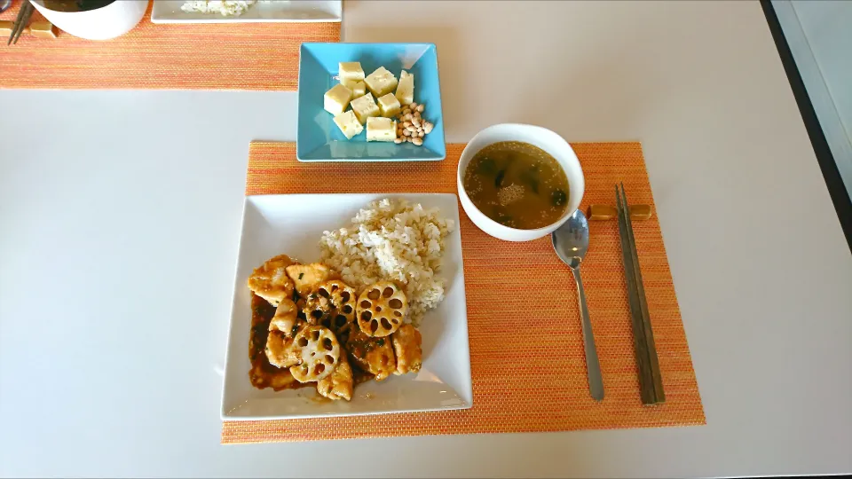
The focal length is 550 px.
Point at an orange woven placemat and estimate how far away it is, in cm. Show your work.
Pixel: (516, 309)
Opposite edges: (247, 192), (687, 355)
Span in the image = sqrt((687 - 247)**2 + (355 - 192)**2) = 469 px
Real span ~ 47.1 cm
Distance from the camera = focal length * real span / span in the image = 550 * 47.1 / 469 = 55.2 cm
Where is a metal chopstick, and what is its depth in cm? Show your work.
Pixel: (638, 308)
Opposite edges: (620, 185), (654, 402)
Span in the image = sqrt((654 - 620)**2 + (402 - 185)**2) = 220 px
Real span ~ 21.6 cm
Distance from the camera = focal length * real span / span in the image = 550 * 21.6 / 220 = 54.0 cm
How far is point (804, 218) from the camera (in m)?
0.624
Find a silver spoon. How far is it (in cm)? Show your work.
Pixel: (573, 257)
Opposite edges: (570, 216), (598, 399)
Span in the image = sqrt((598 - 570)**2 + (399 - 216)**2) = 185 px
Real span ~ 19.3 cm
Distance from the camera = focal length * real span / span in the image = 550 * 19.3 / 185 = 57.4 cm
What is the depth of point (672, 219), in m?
0.616
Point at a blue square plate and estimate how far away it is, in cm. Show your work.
Pixel: (370, 59)
Opposite edges: (299, 109), (439, 91)
Span in the image = sqrt((439 - 299)**2 + (109 - 91)**2) = 141 px
Real span ~ 16.0 cm
Distance from the camera = focal length * real span / span in the image = 550 * 16.0 / 141 = 62.4 cm
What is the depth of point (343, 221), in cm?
56.4
